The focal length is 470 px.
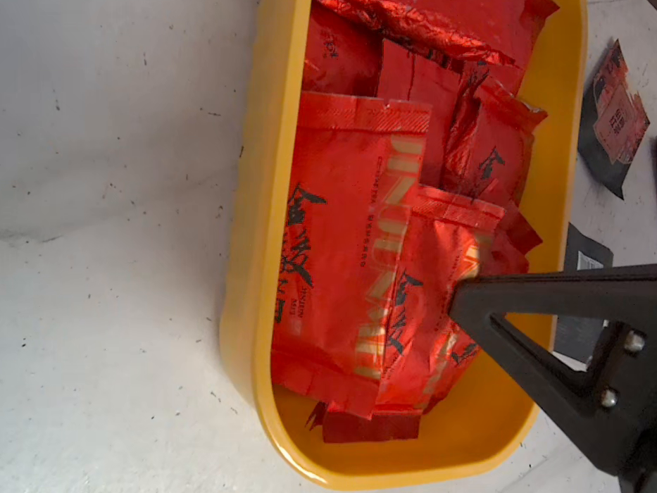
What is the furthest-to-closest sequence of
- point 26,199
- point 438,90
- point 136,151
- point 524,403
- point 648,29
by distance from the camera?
1. point 648,29
2. point 524,403
3. point 438,90
4. point 136,151
5. point 26,199

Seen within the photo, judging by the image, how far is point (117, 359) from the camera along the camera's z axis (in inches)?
7.32

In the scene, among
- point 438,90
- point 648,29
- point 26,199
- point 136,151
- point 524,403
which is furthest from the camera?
point 648,29

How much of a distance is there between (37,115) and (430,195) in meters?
0.15

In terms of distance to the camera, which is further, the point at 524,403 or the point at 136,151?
the point at 524,403

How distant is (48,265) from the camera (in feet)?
0.57

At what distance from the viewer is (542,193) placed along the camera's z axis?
0.25 metres

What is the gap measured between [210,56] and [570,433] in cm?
20.4

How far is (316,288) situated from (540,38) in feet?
0.60

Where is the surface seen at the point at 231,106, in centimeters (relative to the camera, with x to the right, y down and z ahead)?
(-4.4, -5.8, 21.5)

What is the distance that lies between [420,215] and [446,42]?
0.07 meters

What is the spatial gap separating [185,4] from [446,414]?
0.22 meters

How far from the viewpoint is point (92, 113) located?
0.599 ft

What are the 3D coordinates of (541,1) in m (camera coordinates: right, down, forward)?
(0.104, -0.112, 0.251)

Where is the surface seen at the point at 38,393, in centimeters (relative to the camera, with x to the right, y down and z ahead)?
(-11.0, 5.2, 17.0)

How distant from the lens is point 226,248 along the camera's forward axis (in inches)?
8.38

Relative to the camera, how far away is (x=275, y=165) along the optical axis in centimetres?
15.3

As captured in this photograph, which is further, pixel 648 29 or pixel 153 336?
pixel 648 29

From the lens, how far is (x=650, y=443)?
16.5 centimetres

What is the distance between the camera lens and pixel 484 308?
197 millimetres

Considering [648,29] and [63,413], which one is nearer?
[63,413]

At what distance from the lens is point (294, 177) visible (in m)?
0.18

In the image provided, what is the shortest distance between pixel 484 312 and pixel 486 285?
0.01 metres
